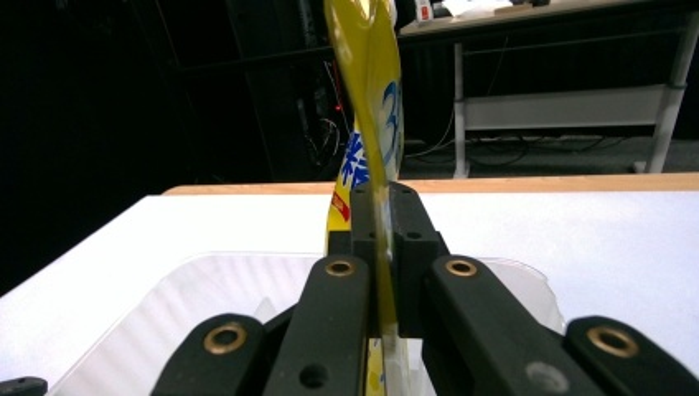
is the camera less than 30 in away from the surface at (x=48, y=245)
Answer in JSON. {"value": false}
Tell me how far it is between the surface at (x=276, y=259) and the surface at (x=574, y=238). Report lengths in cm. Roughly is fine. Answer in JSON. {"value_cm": 27}
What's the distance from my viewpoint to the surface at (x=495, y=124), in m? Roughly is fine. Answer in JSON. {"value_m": 1.62}
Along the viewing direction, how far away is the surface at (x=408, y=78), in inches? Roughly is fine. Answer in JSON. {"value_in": 74}
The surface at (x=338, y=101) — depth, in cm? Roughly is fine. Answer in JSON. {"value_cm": 198}
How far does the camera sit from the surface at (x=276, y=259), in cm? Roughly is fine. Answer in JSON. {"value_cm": 24}
